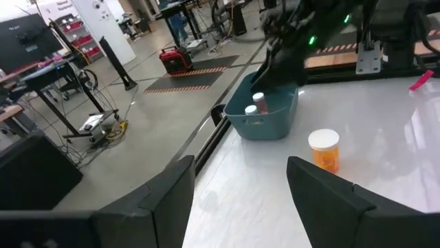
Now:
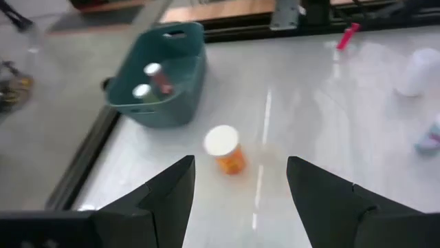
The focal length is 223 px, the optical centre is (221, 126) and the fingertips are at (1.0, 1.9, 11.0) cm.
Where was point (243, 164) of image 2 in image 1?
[337, 165]
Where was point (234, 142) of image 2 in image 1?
[334, 139]
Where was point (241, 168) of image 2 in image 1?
[335, 169]
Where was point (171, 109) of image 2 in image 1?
[274, 121]
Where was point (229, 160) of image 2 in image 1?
[328, 154]
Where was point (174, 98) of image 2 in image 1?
[280, 111]
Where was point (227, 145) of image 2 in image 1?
[328, 140]
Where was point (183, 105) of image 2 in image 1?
[284, 120]
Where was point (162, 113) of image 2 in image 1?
[267, 123]
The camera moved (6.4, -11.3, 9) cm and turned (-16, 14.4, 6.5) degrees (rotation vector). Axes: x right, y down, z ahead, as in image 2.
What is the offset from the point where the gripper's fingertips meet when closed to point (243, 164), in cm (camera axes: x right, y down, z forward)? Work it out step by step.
Match in image 1: (337, 165)
Lens distortion: small
With the camera's turn undone = (337, 165) rotated by (16, -14.4, -6.5) degrees = (272, 92)
Disparity in y = 92 - 164 = -72 px
Pixels from centre = 92 - 126 = -34 px
Depth = (focal length * move down - pixels from centre * move ahead) / disparity = (223 * (-11.3) - (-34) * 9) / (-72) = (-2519.9 - (-306)) / (-72) = -2213.9 / (-72) = 30.7 cm
Right of the camera = (x - centre x) * depth / focal length = (243 - 221) * 30.7 / 223 = 3.0 cm
Down from the camera = (y - centre y) * depth / focal length = (164 - 126) * 30.7 / 223 = 5.2 cm
From the fingertips = (right, down, depth) - fingertips = (3.0, 5.2, 30.7) - (1.0, 1.9, 11.0) = (2.0, 3.3, 19.7) cm
Between the fingers? no
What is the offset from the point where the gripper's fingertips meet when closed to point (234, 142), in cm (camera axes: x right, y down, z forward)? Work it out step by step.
Match in image 1: (334, 139)
Lens distortion: small
With the camera's turn undone = (334, 139) rotated by (16, -14.4, -6.5) degrees = (270, 68)
Disparity in y = 68 - 142 = -74 px
Pixels from centre = 68 - 126 = -58 px
Depth = (focal length * move down - pixels from centre * move ahead) / disparity = (223 * (-11.3) - (-58) * 9) / (-74) = (-2519.9 - (-522)) / (-74) = -1997.9 / (-74) = 27.0 cm
Right of the camera = (x - centre x) * depth / focal length = (234 - 221) * 27.0 / 223 = 1.6 cm
Down from the camera = (y - centre y) * depth / focal length = (142 - 126) * 27.0 / 223 = 1.9 cm
From the fingertips = (right, down, depth) - fingertips = (1.6, 1.9, 27.0) - (1.0, 1.9, 11.0) = (0.6, 0.0, 16.0) cm
Between the fingers? no
